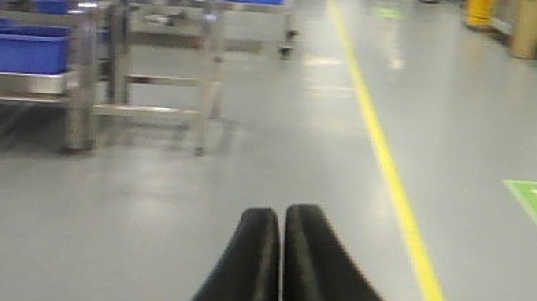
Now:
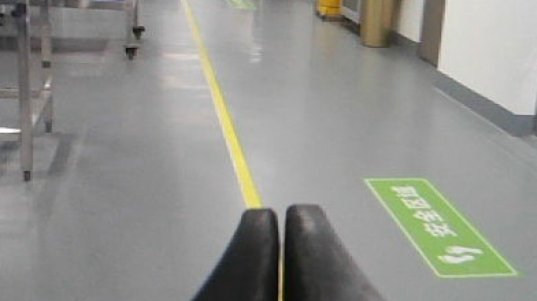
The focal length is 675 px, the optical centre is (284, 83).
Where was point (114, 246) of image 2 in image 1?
hidden
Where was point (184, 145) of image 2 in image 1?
[332, 137]
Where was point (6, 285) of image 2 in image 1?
[185, 235]
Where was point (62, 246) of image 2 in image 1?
[229, 210]
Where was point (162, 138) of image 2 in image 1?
[313, 130]
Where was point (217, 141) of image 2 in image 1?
[363, 136]
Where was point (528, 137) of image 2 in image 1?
out of view
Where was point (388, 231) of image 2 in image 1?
[526, 229]
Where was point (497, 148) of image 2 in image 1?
out of view
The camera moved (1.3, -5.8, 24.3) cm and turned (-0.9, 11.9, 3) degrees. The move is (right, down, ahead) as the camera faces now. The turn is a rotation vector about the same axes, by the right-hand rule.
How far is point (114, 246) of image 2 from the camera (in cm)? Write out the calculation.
Match in image 1: hidden, so can't triangulate
Estimated depth ≈ 205.7 cm
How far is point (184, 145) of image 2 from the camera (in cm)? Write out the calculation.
Match in image 1: (332, 137)
Lens distortion: small
Corrected for the turn = (332, 137) rotated by (0.9, -11.9, -3) degrees = (194, 128)
Parallax in y = 128 - 145 = -17 px
Pixels from centre = 128 - 83 = 45 px
Depth = (focal length * move down - pixels from centre * move ahead) / parallax = (675 * (-5.8) - 45 * 24.3) / (-17) = (-3915 - 1093.5) / (-17) = -5008.5 / (-17) = 294.6 cm
